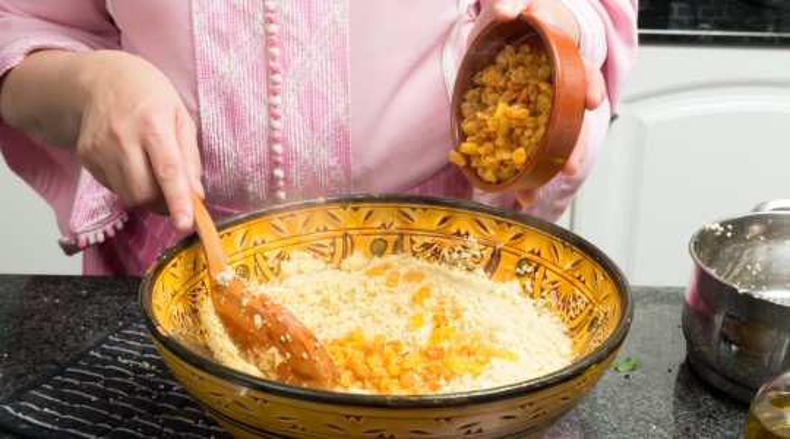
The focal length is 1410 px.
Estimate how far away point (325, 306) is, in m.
1.125
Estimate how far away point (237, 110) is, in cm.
121.2
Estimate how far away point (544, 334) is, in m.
1.088
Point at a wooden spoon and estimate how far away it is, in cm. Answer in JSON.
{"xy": [261, 319], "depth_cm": 101.6}
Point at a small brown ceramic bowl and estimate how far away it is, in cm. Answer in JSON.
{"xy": [561, 98], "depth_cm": 104.7}
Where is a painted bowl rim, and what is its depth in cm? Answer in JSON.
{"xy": [395, 400], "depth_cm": 86.6}
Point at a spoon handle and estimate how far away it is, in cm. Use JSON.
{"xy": [208, 237], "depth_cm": 106.0}
